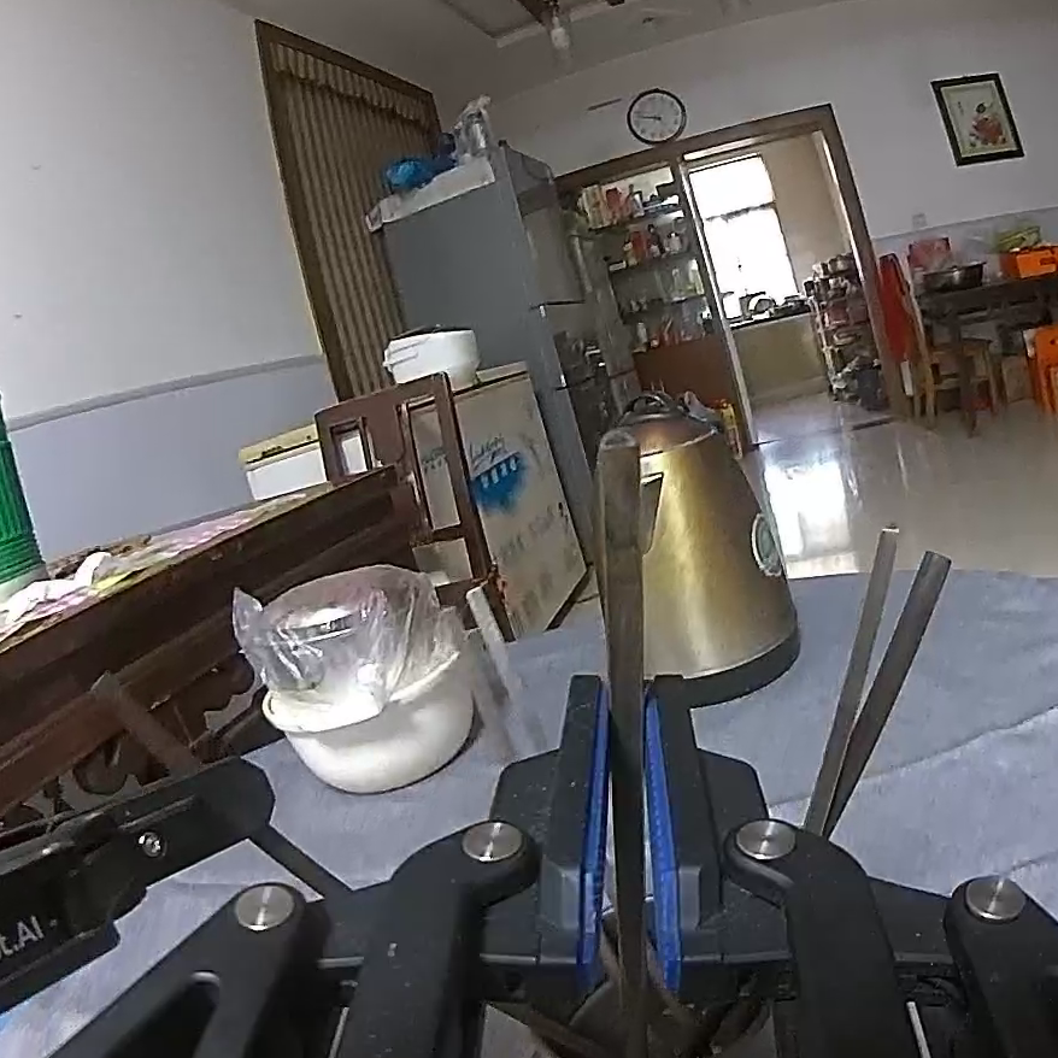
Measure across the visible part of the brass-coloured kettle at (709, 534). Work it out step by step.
Real size: about 21.6 cm
Endpoints: (697, 417), (726, 699)
Size in pixels = sqrt((726 - 697)^2 + (699 - 417)^2) = 283 px
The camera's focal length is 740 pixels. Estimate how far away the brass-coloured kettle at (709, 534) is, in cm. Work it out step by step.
Depth = focal length * real size / size in pixels = 740 * 21.6 / 283 = 56.5 cm
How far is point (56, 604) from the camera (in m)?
0.557
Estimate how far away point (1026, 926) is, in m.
0.064
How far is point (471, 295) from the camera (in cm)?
295.5
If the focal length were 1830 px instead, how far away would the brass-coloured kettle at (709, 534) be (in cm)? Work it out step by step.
Depth = focal length * real size / size in pixels = 1830 * 21.6 / 283 = 139.7 cm
